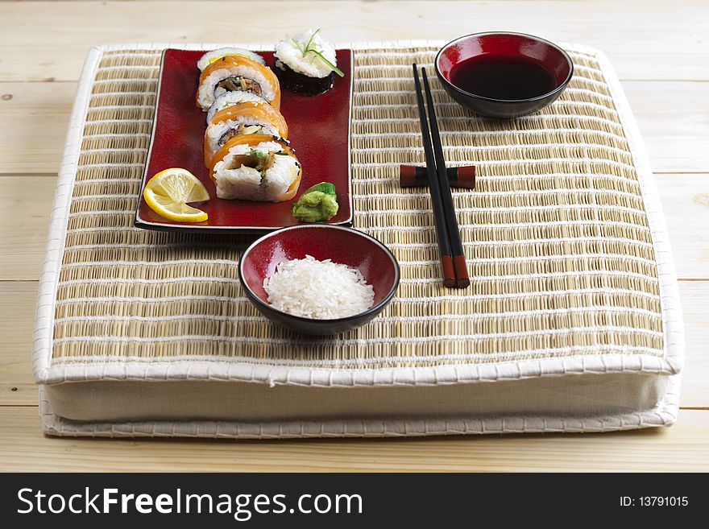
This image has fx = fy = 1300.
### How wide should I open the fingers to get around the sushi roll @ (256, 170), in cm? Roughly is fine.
I'd put it at 6 cm.

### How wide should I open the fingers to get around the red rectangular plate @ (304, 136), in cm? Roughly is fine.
I'd put it at 14 cm.

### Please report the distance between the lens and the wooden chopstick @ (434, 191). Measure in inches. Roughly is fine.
It's roughly 34 in from the lens.

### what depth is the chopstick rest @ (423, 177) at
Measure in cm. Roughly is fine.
About 89 cm from the camera.

